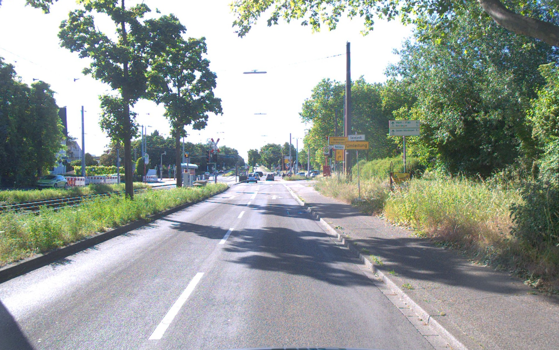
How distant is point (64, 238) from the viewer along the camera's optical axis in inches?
377

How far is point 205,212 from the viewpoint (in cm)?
1882

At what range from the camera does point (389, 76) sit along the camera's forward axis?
27282 mm

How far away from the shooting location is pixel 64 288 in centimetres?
637

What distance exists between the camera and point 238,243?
34.9ft

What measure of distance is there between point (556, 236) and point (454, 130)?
62.6ft

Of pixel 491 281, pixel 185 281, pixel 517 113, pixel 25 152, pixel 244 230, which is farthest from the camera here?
pixel 25 152

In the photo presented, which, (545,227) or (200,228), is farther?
(200,228)

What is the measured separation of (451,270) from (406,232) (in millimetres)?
4373

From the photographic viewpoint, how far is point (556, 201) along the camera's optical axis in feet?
21.9

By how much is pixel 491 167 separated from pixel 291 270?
69.1 ft

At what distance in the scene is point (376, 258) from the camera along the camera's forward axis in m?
8.06

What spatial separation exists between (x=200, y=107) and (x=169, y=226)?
43.9ft

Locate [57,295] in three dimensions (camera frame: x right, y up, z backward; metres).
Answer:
(-2.89, -1.49, -5.98)

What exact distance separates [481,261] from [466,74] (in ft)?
67.8

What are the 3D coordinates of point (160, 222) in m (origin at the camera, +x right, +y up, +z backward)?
(-3.93, -1.52, -14.96)

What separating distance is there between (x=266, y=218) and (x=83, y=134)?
5625 cm

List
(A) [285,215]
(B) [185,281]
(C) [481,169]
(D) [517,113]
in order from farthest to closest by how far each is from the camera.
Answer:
(C) [481,169] > (D) [517,113] > (A) [285,215] > (B) [185,281]

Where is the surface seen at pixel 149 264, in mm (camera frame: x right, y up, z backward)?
(-2312, -1498, -8050)

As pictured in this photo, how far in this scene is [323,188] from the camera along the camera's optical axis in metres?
29.4

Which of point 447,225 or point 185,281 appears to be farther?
point 447,225

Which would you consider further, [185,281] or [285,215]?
[285,215]

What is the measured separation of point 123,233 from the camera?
12051mm
